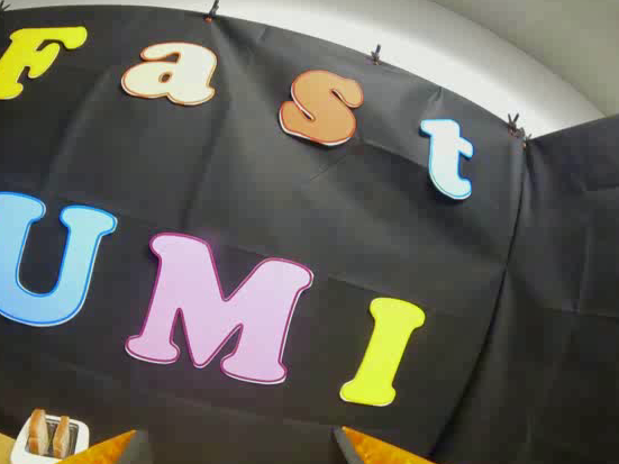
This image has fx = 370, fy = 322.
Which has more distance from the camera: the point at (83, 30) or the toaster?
The point at (83, 30).
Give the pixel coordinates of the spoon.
I can't see the spoon here.
